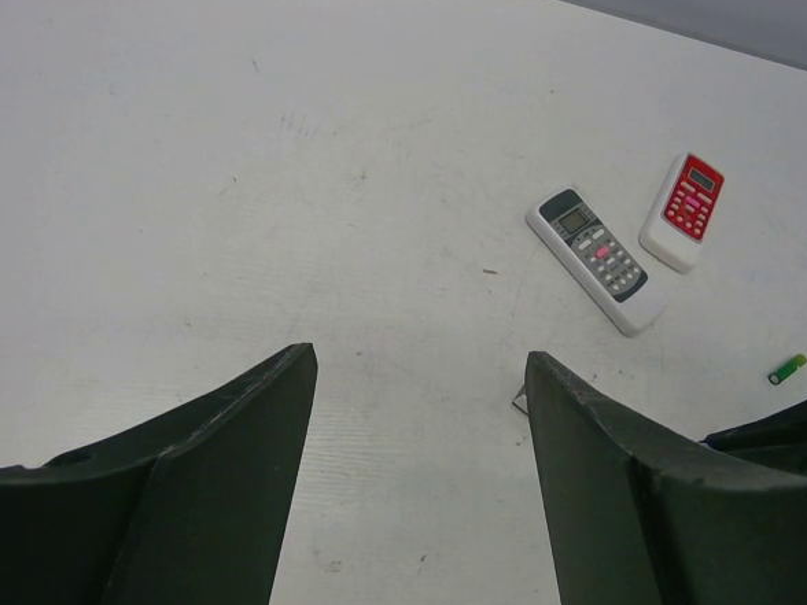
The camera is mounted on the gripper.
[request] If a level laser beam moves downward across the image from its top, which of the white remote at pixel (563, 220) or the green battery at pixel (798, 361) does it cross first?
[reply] the white remote
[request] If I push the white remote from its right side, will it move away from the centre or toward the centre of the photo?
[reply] toward the centre
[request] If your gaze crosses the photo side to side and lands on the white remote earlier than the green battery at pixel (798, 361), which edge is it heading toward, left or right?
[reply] right
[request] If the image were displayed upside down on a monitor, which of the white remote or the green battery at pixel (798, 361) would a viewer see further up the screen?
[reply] the green battery
